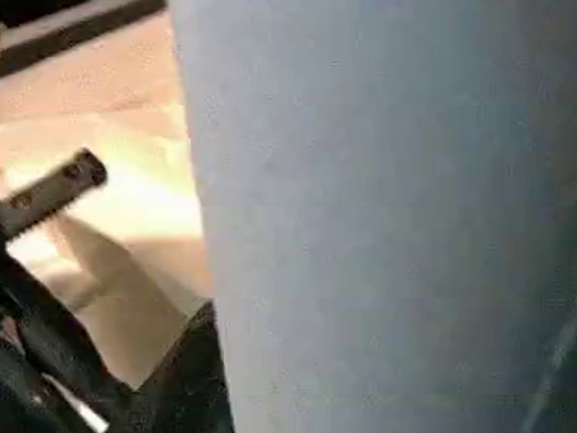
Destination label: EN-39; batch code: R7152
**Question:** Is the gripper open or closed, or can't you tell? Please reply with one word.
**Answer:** Unclear

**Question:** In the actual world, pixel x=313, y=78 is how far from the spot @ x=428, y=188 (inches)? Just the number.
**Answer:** 0.4

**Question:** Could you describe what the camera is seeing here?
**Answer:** A big, plain bluish-grey surface blocks most of the view on the right. To its left there is a brightly lit, pale tan area with shadows across it, along with some dark parts and a narrow bar poking in from the side.

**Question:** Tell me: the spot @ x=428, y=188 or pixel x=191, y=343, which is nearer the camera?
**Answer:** spot @ x=428, y=188

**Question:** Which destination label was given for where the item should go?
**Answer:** EN-39

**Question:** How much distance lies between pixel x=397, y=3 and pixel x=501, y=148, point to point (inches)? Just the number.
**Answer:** 0.5

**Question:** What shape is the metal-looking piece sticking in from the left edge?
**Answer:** It is a straight, narrow bar with a blunt end.

